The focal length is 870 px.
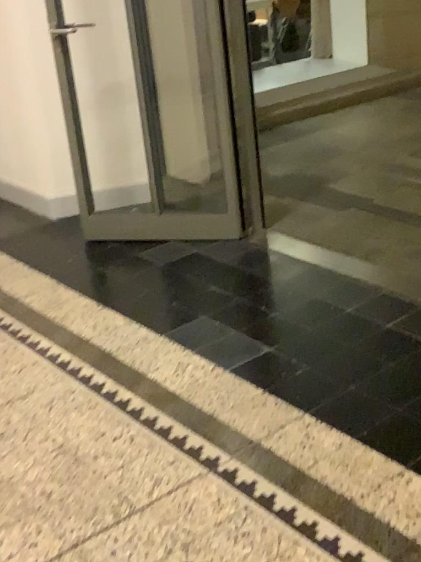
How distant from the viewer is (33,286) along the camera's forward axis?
3940mm

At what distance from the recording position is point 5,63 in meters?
4.77

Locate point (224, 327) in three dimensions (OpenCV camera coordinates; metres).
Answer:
(0.05, 0.18, 3.36)

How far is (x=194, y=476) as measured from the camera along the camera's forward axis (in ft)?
8.27

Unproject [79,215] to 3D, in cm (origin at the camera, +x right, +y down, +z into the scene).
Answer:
(-67, -33, 454)

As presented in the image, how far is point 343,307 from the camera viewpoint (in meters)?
3.40

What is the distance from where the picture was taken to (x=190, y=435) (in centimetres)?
272

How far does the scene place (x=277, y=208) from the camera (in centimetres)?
452

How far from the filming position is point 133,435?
2761 mm

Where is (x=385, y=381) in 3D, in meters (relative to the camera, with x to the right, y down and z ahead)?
(0.57, 0.33, 2.86)

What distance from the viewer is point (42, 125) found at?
466 cm

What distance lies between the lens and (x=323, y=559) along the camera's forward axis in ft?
7.06
